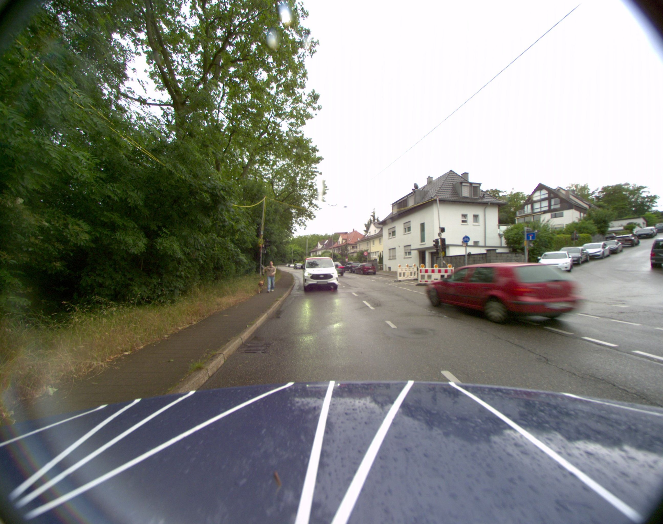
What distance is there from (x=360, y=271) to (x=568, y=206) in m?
49.7

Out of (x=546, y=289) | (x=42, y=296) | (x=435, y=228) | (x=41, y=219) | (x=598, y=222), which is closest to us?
(x=41, y=219)

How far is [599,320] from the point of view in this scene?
12.7 feet

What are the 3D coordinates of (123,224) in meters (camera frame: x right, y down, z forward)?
(-4.44, -0.85, 4.95)

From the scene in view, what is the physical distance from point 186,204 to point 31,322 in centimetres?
392

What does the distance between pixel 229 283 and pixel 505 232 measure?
76.0ft

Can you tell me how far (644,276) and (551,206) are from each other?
157 ft

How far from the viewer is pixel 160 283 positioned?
697cm

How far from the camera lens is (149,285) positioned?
6.45 metres

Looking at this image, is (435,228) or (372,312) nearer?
(372,312)

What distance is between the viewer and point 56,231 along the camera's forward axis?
3.81 m

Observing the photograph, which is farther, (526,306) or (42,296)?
(42,296)

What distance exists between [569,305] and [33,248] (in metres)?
9.06

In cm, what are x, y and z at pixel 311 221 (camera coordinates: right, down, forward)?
(-249, -514, 2790)

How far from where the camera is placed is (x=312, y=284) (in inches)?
501

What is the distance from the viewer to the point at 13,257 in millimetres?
3353

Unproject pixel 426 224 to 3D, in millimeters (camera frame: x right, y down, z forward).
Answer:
(10154, -4300, 25208)

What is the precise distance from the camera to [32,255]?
3405mm

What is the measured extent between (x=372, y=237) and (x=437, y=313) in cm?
4811

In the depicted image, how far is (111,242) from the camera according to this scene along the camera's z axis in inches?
175

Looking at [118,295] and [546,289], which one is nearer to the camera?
[546,289]

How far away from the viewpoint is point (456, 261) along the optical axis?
57.3 feet

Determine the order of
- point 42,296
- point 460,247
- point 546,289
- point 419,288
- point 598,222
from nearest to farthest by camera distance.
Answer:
point 546,289, point 42,296, point 419,288, point 460,247, point 598,222
